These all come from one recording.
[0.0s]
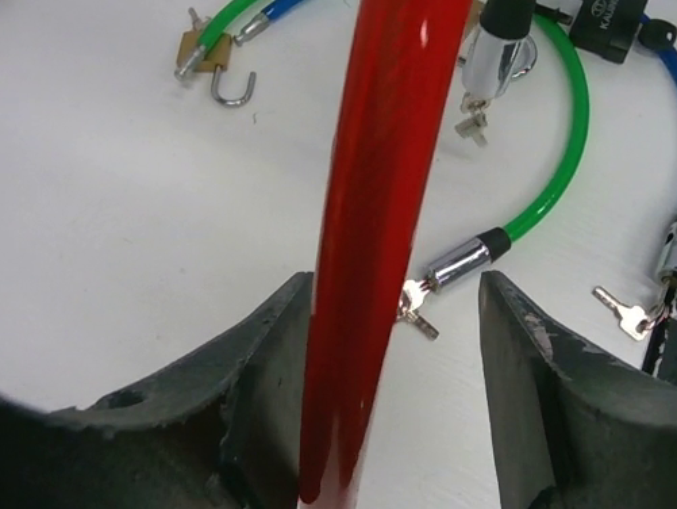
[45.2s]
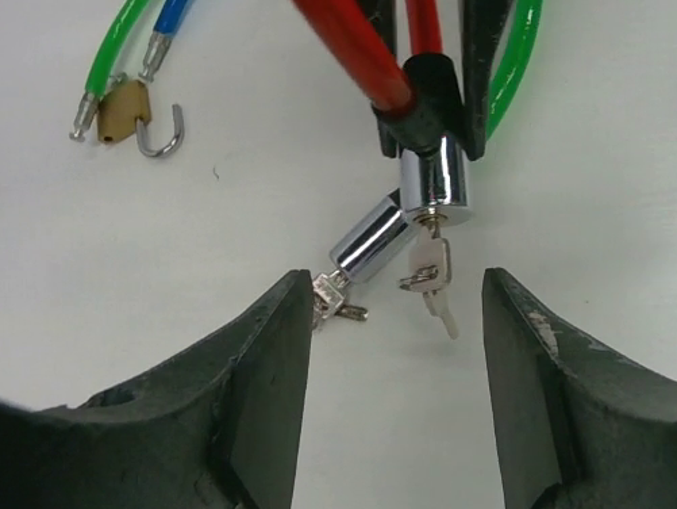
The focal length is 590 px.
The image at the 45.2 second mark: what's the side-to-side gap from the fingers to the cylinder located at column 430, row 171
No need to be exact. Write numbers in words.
Right one centimetre
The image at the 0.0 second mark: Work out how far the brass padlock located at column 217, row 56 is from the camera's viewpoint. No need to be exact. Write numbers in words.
Forty-four centimetres
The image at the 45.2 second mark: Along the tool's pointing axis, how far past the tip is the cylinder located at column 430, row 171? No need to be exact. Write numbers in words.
Five centimetres
